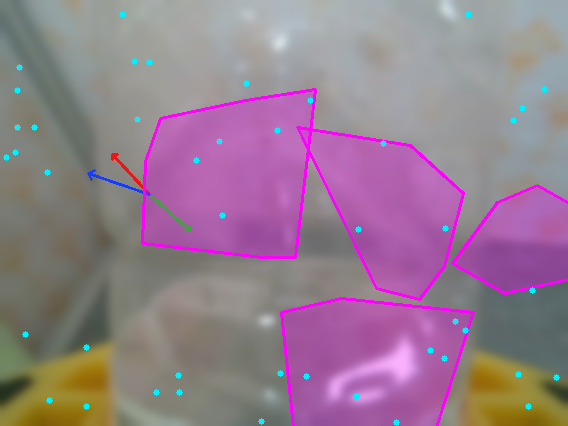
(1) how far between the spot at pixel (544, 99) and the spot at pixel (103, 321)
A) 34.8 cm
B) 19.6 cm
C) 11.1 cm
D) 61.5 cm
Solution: D
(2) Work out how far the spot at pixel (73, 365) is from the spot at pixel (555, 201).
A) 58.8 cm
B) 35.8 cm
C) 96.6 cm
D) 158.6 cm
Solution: A
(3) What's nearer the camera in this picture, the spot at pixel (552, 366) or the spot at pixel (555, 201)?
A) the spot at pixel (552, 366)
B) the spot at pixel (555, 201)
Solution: A
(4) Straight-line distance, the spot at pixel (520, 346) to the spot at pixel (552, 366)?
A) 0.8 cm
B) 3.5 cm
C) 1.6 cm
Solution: B
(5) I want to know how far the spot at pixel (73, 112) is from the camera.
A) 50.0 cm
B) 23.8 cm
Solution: A
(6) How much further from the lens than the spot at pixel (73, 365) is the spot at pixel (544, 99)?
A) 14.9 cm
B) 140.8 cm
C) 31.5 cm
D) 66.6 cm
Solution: C
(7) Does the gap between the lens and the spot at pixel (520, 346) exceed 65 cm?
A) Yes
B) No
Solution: B
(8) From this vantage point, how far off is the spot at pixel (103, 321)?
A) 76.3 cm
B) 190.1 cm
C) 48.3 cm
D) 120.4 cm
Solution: C
